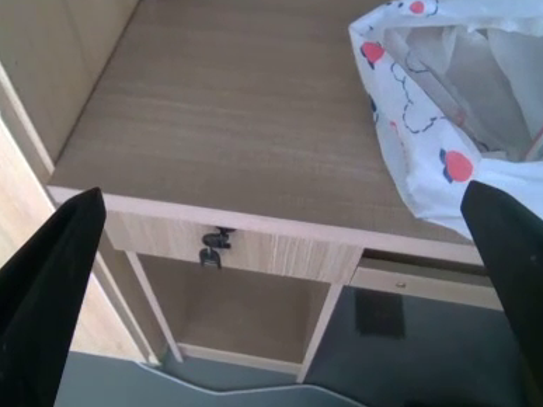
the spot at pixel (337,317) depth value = 114 cm
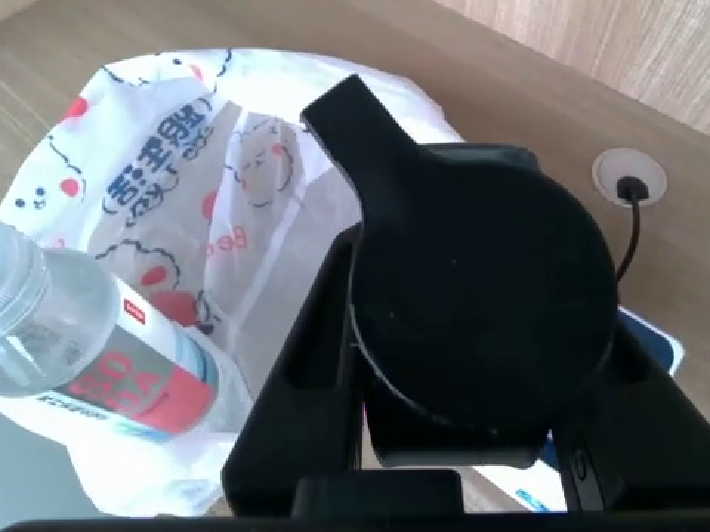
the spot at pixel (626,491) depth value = 6 cm
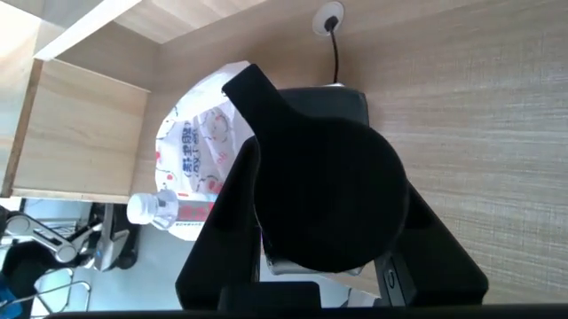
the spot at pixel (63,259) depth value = 191 cm
